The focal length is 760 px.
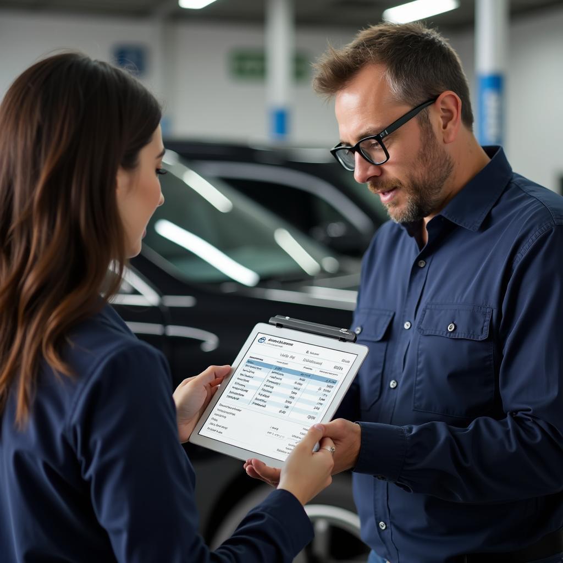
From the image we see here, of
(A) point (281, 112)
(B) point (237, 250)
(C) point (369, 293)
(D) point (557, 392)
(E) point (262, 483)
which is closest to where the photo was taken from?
(D) point (557, 392)

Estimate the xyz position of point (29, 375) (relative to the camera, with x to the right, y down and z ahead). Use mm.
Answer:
(-341, 128, 1030)

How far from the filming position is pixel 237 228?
3244mm

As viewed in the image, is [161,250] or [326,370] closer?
[326,370]

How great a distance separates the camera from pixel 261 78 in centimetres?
1538

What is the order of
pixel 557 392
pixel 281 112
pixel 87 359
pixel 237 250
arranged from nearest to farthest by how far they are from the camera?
pixel 87 359 → pixel 557 392 → pixel 237 250 → pixel 281 112

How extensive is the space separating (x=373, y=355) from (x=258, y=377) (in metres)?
0.32

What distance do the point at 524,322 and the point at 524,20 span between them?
14.4m

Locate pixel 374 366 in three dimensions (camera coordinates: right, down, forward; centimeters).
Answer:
(21, 20, 173)

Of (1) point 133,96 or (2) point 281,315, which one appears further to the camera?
(2) point 281,315

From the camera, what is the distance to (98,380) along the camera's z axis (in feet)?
3.28

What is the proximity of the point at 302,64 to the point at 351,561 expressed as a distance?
13.9 metres

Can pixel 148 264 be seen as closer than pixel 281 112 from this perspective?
Yes

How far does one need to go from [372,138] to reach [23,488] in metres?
1.05

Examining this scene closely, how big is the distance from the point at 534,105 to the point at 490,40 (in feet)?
21.1

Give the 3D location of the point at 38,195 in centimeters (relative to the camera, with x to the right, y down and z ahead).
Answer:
(-33, -12, 104)

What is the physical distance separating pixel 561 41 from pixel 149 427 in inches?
561

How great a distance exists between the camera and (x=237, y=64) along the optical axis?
49.6ft

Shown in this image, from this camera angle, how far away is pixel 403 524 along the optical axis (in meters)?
1.61

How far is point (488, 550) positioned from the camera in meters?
1.51

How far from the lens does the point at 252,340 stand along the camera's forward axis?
5.40 ft

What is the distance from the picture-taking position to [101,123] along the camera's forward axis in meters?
1.08

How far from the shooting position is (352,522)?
2459 millimetres
